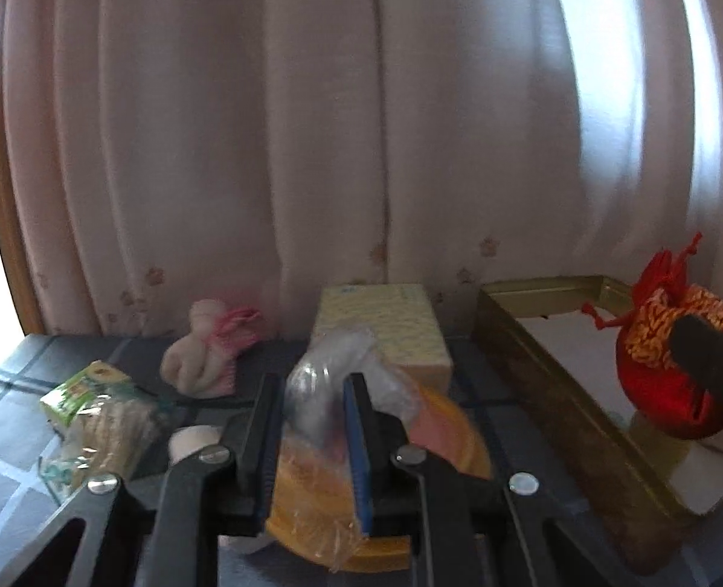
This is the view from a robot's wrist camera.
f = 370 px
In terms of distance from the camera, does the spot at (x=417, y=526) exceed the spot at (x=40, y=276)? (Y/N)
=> N.
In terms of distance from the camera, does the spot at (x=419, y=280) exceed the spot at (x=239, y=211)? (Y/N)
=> Y.
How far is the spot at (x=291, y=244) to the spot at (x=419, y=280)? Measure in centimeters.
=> 12.3
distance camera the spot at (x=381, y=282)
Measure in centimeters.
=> 34.1
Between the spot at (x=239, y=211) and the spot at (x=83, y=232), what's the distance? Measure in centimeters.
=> 15.2
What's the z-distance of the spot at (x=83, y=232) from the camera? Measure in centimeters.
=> 26.2
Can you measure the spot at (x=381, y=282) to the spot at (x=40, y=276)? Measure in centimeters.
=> 35.2
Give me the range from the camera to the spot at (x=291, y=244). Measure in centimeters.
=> 30.6
